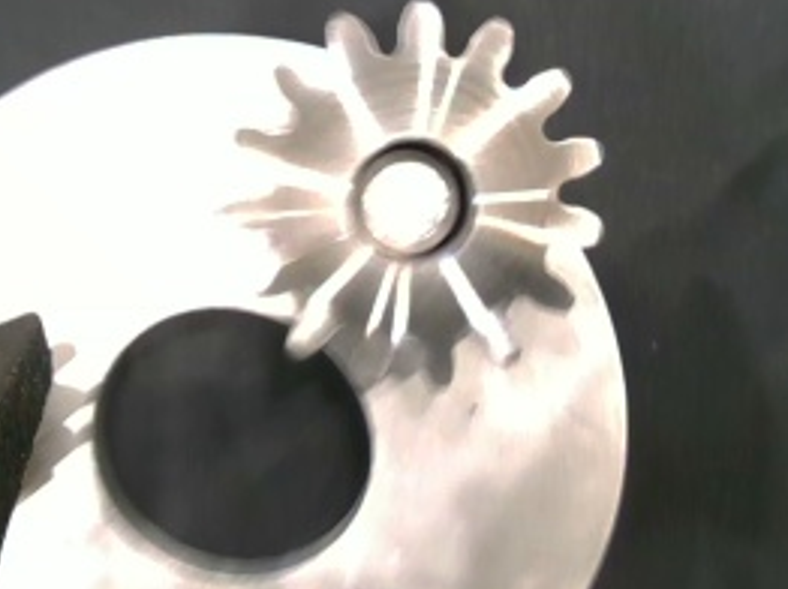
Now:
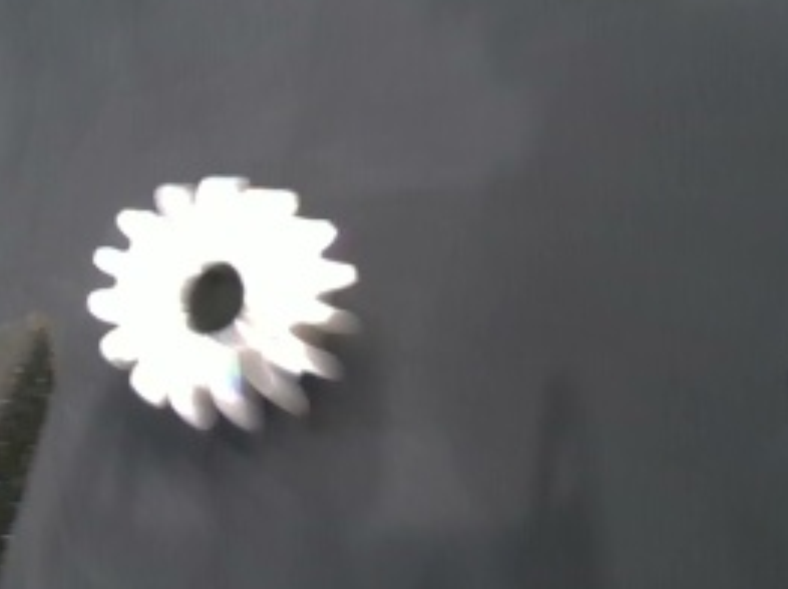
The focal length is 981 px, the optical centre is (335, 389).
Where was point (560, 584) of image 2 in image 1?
out of view
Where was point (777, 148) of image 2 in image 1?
out of view
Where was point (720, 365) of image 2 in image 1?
out of view
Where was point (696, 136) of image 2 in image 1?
out of view
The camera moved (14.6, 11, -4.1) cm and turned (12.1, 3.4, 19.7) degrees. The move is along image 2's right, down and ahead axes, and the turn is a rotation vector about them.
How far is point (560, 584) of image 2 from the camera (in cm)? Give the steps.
Match in image 1: out of view, so can't triangulate
Depth by eye ≈ 22.9 cm
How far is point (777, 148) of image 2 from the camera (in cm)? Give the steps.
Match in image 1: out of view, so can't triangulate
Depth by eye ≈ 22.5 cm
